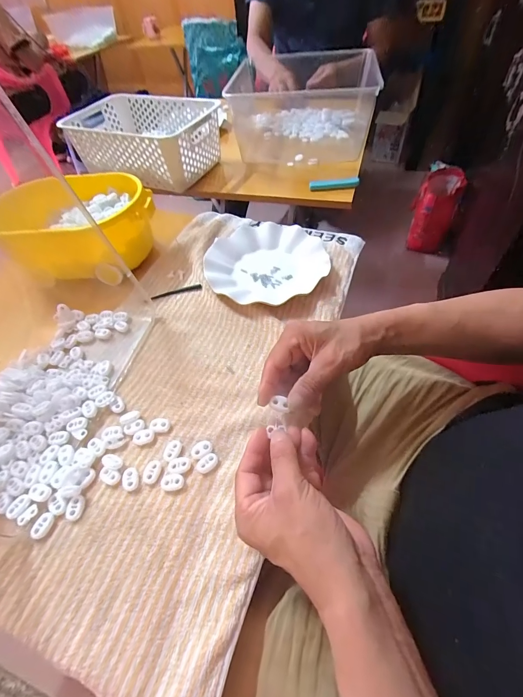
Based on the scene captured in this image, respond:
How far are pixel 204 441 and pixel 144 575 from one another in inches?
4.84

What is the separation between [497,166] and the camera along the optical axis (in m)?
1.158

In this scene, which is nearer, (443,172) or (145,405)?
(145,405)

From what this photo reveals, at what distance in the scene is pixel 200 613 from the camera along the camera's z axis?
0.850 feet

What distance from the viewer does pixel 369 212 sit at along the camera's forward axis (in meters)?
1.315

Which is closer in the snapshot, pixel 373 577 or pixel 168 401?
pixel 373 577

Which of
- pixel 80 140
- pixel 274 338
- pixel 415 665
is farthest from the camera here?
pixel 80 140

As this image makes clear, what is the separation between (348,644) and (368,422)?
0.841ft

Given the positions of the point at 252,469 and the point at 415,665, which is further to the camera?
the point at 252,469

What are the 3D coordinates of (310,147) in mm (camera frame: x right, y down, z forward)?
(125, -513, 825)

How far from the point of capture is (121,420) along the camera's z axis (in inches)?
14.14

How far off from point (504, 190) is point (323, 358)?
1222 millimetres

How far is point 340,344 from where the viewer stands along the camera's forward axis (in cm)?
30.6

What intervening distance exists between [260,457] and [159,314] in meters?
0.274

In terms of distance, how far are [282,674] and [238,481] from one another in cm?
15.2

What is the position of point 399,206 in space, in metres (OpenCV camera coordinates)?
(0.573, -0.589, 1.334)

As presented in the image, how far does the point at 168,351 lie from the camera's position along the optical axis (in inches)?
16.65

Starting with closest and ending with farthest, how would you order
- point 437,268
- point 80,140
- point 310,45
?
point 80,140
point 437,268
point 310,45

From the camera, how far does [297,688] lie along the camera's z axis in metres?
0.250

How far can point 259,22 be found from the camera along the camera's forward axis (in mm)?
981

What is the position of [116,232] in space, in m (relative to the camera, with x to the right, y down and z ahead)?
(-0.205, -0.164, 0.454)

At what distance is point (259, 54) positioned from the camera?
0.991 metres

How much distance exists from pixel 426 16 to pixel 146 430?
6.650 feet
